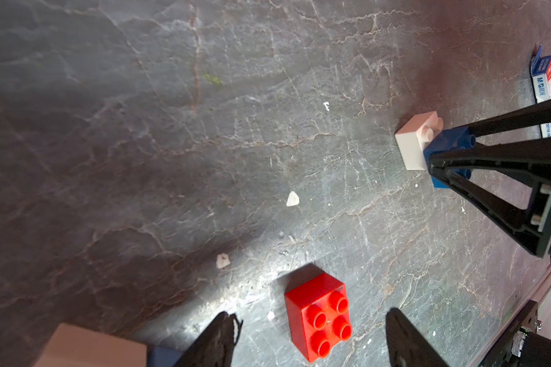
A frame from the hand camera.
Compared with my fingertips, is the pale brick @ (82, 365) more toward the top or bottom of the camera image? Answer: Bottom
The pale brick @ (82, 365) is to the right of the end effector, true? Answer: No
